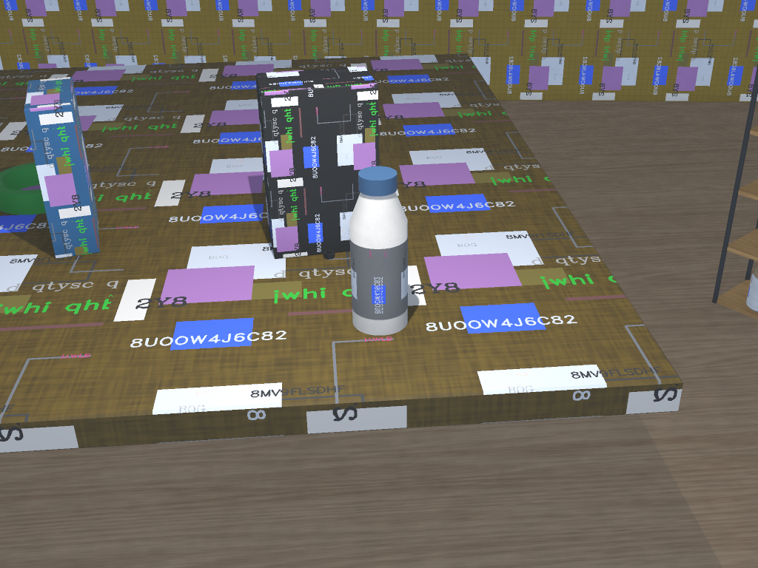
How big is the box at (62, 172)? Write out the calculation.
Real size ≈ 17.2 cm
Edges: (45, 79), (78, 255)
Apparent size = √((78 − 45)² + (255 − 79)²) = 179 px
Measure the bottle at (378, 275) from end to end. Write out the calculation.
Real size ≈ 13.8 cm
Edges: (378, 166), (378, 335)
Apparent size = 335 − 166 = 169 px
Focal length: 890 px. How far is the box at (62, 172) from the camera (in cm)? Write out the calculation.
Depth = focal length × real size / apparent size = 890 × 17.2 / 179 = 85.5 cm
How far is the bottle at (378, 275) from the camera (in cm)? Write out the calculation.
Depth = focal length × real size / apparent size = 890 × 13.8 / 169 = 72.7 cm
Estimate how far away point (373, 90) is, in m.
0.79
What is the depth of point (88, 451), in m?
1.94
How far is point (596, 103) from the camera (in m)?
4.07
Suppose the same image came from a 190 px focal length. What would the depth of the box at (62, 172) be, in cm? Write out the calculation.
Depth = focal length × real size / apparent size = 190 × 17.2 / 179 = 18.3 cm
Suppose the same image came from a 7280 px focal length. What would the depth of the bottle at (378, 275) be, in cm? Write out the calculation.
Depth = focal length × real size / apparent size = 7280 × 13.8 / 169 = 594.5 cm
